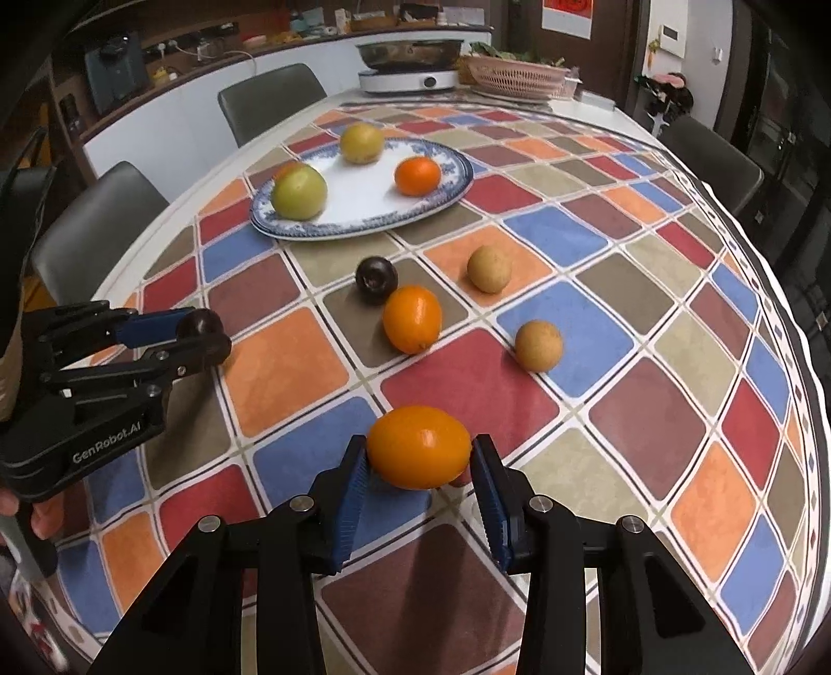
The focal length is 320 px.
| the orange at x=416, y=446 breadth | 4 cm |
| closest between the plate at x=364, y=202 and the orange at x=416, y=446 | The orange |
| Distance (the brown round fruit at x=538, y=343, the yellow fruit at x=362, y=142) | 27 cm |
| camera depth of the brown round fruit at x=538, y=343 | 15 cm |
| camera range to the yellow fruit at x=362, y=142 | 27 cm |
